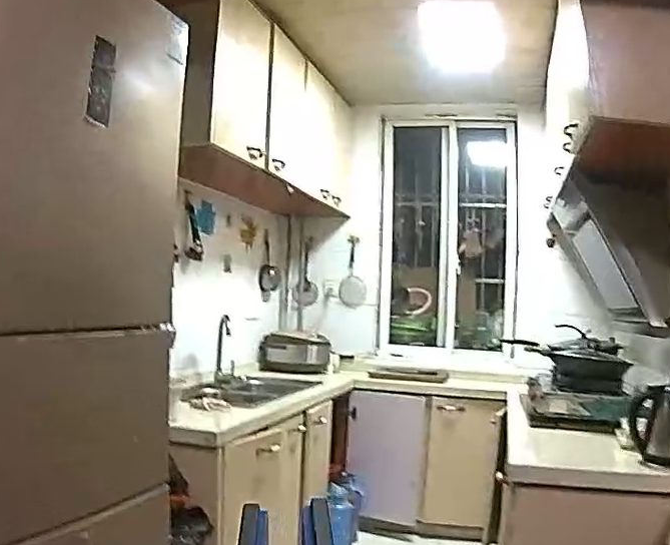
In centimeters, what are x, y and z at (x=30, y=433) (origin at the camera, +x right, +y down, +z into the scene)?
(-49.5, 25.3, 89.4)

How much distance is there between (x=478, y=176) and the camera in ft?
11.47

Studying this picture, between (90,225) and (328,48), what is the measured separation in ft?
6.53

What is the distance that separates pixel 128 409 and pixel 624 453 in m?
1.30

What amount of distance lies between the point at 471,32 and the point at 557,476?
187.7 centimetres

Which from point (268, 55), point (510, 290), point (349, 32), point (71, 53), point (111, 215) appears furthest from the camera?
point (510, 290)

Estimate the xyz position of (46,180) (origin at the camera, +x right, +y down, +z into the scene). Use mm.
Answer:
(-469, -163, 936)

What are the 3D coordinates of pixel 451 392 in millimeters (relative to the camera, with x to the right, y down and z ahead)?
(564, 564, 2902)

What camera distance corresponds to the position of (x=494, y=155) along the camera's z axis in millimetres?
3469

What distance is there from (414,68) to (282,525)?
219.3 cm

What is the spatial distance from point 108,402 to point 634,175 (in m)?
1.77

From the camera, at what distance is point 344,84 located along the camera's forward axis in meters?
3.23

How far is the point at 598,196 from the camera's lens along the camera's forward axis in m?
1.98

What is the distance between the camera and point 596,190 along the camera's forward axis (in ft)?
6.51

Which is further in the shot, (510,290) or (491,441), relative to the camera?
(510,290)

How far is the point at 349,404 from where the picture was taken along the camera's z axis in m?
3.03

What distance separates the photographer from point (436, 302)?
3529 millimetres

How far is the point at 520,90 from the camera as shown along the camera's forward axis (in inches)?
122.71

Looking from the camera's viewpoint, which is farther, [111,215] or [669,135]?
[669,135]

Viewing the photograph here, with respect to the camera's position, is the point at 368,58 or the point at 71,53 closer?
the point at 71,53

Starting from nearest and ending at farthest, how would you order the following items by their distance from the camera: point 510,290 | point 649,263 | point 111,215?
point 111,215, point 649,263, point 510,290

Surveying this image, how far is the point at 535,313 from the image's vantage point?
10.764ft

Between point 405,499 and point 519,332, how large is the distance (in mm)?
1113
